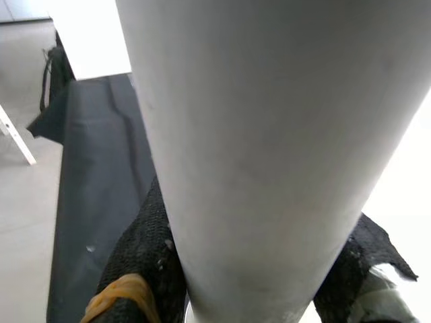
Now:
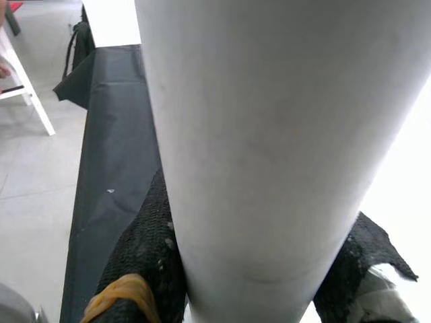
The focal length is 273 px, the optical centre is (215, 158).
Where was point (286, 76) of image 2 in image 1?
out of view
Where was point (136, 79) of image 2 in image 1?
[113, 115]
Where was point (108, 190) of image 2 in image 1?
[88, 249]
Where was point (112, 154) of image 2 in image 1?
[90, 204]
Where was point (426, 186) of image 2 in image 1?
[420, 216]
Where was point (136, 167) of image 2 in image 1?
[117, 217]
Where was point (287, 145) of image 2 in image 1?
out of view
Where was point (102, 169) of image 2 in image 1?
[80, 223]
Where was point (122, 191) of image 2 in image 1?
[102, 247]
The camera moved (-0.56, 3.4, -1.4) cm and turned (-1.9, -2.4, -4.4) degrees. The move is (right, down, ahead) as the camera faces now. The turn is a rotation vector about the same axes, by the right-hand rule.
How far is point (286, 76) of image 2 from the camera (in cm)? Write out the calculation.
Same point in image 1: out of view, so can't triangulate
Estimated depth ≈ 3.6 cm
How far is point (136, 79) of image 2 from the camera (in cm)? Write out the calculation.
Same point in image 1: (113, 115)
Lens distortion: small
With the camera's turn undone = (113, 115) rotated by (1.9, 2.4, 4.4) degrees = (129, 99)
Disparity in y = 99 - 79 = 20 px
Pixels from centre = 99 - 158 = -59 px
Depth = (focal length · move down - pixels from centre · move ahead) / disparity = (273 · 3.4 - (-59) · (-1.4)) / 20 = (928.2 - 82.6) / 20 = 845.6 / 20 = 42.3 cm
